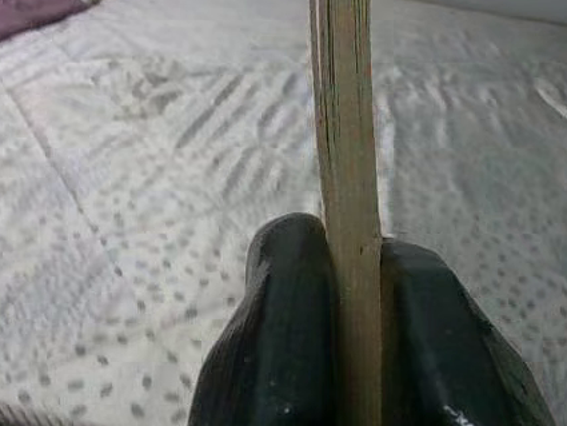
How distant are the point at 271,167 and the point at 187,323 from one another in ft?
0.730

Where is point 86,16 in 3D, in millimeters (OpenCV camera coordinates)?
(-314, -312, 881)

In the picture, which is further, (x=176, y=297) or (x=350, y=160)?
(x=176, y=297)

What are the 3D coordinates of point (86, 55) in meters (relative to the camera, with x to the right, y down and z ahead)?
(-0.260, -0.208, 0.730)

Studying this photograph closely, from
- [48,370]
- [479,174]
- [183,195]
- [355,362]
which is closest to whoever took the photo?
[355,362]

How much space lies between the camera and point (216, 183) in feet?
1.623

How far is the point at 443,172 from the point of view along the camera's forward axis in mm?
573

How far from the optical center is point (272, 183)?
1.664 feet

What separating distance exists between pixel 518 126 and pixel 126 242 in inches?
21.83

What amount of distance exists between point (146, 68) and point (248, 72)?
0.444ft

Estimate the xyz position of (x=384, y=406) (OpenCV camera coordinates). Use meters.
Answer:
(0.013, 0.025, 0.071)

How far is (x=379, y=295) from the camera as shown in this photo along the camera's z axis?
0.264 ft

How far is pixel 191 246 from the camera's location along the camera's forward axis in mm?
414

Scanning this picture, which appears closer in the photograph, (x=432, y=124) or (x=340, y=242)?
(x=340, y=242)

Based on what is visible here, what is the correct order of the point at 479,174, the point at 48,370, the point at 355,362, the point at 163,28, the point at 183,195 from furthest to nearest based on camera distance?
the point at 163,28, the point at 479,174, the point at 183,195, the point at 48,370, the point at 355,362

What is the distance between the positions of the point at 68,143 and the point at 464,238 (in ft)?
1.231

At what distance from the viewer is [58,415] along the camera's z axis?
289 mm

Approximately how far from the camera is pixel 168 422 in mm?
291

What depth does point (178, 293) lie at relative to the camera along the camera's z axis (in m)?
0.370

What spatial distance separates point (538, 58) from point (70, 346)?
1032mm

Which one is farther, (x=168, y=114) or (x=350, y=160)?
(x=168, y=114)

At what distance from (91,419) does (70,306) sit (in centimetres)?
8.6

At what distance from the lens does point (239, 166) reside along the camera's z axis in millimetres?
528
